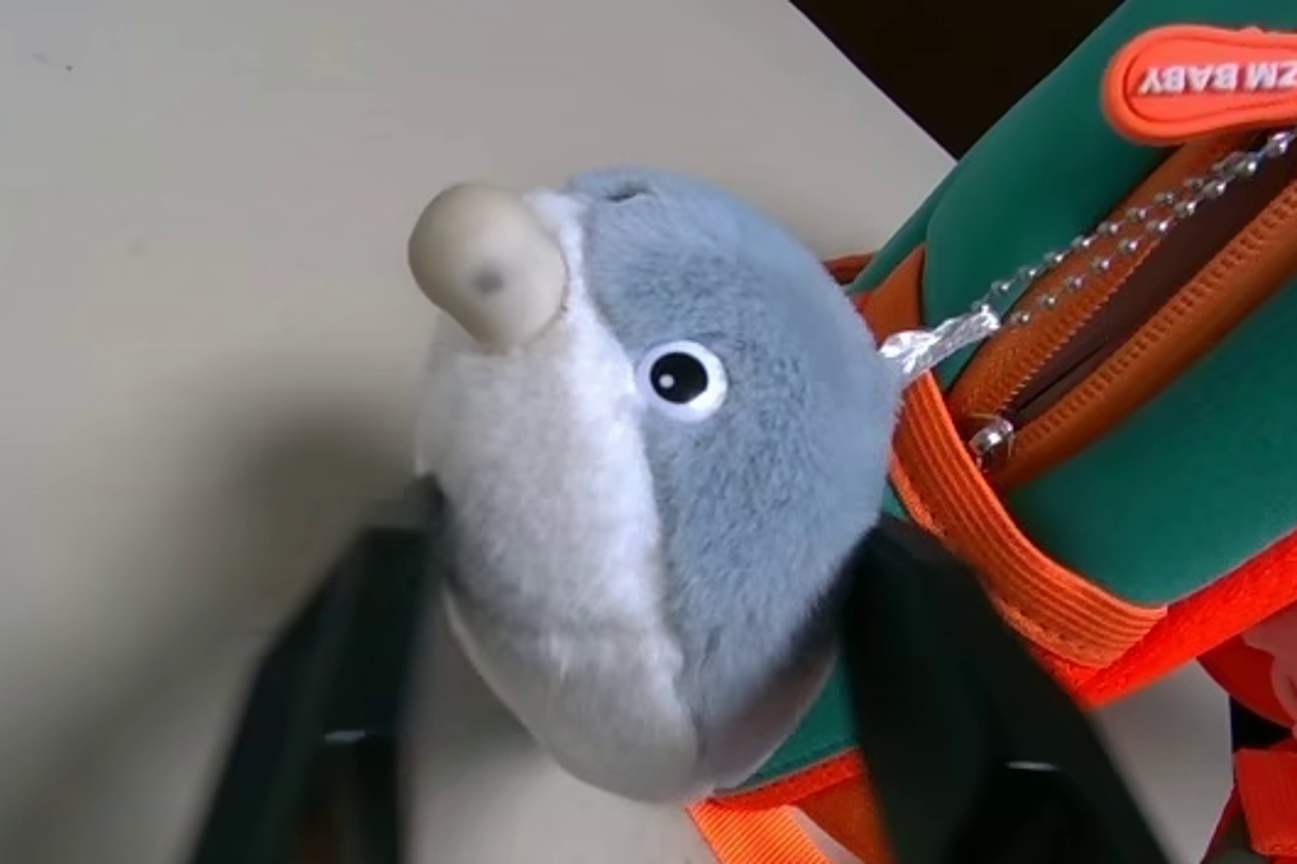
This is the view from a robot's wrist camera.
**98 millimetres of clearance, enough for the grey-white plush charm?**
yes

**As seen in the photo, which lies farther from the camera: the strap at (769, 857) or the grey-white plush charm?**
strap

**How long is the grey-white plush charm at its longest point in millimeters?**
79

